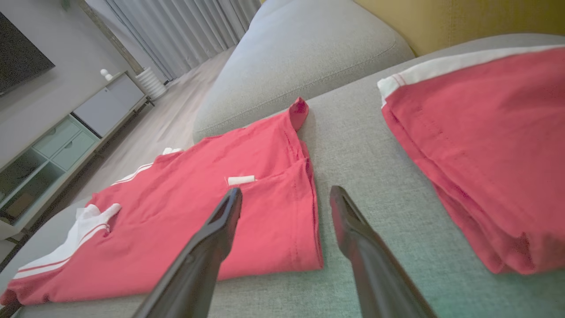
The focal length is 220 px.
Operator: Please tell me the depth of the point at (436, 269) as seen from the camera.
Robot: The depth is 114 millimetres.
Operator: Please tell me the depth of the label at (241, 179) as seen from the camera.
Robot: The depth is 204 millimetres.
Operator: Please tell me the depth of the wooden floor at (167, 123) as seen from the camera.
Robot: The depth is 1946 millimetres.
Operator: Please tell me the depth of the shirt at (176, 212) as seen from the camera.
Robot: The depth is 229 millimetres.
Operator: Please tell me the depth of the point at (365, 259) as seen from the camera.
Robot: The depth is 69 millimetres.
